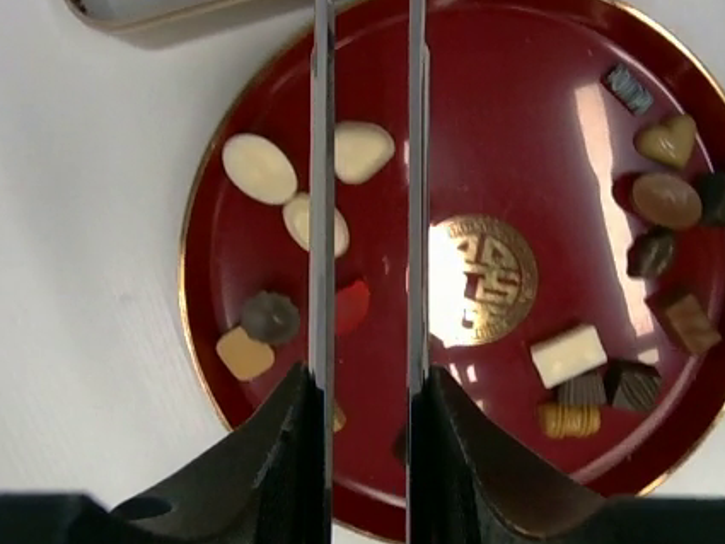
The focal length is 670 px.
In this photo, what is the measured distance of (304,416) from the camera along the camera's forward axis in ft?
0.38

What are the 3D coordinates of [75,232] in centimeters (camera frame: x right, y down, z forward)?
(-15.2, -2.1, 36.0)

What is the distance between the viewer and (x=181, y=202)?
356 millimetres

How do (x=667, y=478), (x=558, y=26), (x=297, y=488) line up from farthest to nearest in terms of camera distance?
(x=667, y=478), (x=558, y=26), (x=297, y=488)

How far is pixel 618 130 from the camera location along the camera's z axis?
0.34m

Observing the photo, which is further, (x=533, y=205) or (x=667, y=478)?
(x=667, y=478)

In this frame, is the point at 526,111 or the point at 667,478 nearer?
the point at 526,111

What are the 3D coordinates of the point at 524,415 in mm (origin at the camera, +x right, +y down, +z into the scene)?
(92, 81, 375)

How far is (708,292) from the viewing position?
0.36 meters

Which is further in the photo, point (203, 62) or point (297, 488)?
point (203, 62)

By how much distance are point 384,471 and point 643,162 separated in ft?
0.73

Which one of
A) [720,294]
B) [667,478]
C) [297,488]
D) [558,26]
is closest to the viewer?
[297,488]

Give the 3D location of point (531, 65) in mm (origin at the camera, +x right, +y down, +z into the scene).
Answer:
(85, -104, 338)

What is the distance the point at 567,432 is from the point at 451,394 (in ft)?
0.88

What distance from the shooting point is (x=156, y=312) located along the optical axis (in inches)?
14.52

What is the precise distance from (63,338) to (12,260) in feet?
0.16

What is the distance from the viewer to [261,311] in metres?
0.34

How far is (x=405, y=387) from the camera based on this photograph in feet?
1.22

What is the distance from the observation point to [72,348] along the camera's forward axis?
37.3cm

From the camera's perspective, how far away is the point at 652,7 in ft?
1.10

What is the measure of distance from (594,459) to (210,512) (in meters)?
0.35

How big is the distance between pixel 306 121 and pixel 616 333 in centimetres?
20.2

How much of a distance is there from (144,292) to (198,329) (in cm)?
4.1
